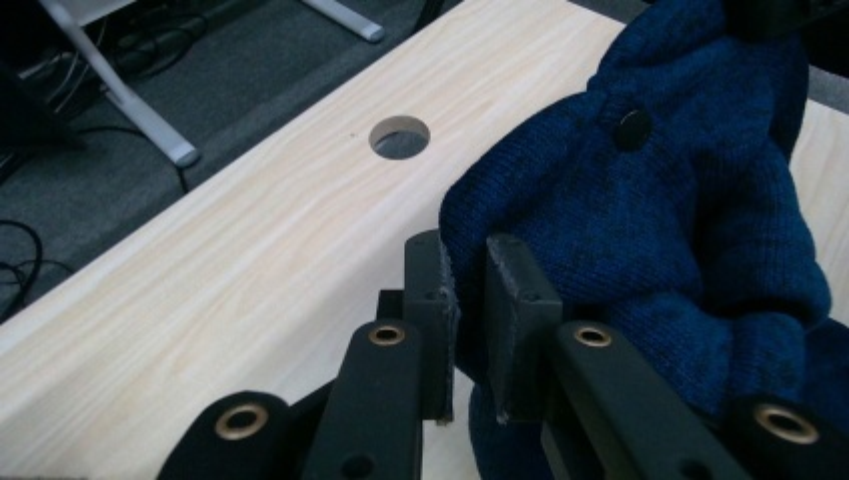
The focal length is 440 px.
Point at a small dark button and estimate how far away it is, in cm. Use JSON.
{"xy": [631, 133], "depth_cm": 13.0}
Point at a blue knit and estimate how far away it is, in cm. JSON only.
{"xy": [661, 227], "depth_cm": 12.8}
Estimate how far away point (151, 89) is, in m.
1.467
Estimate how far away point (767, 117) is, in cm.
14.4
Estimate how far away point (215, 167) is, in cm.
127.5
